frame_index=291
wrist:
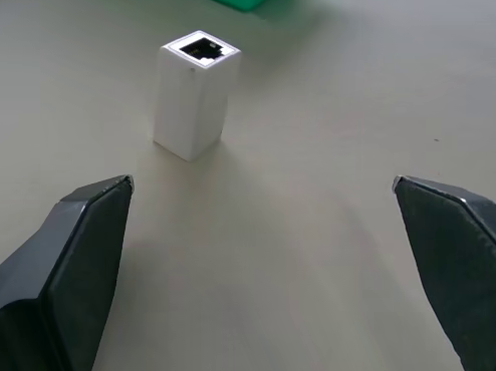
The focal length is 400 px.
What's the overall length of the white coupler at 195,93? 1.6 inches
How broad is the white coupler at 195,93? 1.0 inches
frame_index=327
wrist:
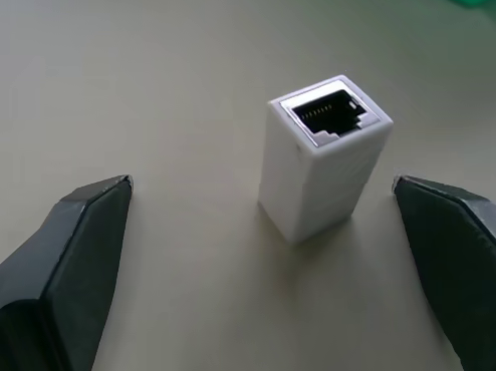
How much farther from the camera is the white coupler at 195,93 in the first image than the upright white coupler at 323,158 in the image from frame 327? 1.5 inches
